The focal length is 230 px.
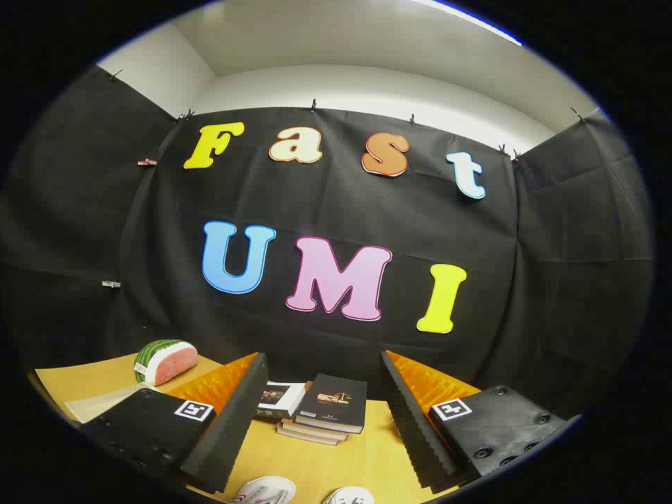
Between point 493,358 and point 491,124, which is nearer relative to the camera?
point 493,358

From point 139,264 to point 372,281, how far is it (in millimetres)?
1085

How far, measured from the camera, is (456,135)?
903mm

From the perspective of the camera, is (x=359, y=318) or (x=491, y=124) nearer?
(x=359, y=318)

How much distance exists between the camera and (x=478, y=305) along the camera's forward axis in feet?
2.646

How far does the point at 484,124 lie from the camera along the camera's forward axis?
94.3cm

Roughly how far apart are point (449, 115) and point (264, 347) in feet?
5.313

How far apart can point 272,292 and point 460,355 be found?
2.753 ft

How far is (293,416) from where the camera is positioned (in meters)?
0.386

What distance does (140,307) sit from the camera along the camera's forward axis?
0.758m

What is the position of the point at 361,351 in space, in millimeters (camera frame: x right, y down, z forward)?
(99, 428, 785)

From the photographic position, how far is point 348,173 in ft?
2.870

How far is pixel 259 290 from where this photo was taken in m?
0.814

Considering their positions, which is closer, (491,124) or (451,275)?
(451,275)

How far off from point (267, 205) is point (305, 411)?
31.68 inches

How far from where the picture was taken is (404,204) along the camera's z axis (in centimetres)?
85.5

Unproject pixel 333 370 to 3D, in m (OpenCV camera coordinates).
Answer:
(-0.005, 0.521, 0.772)
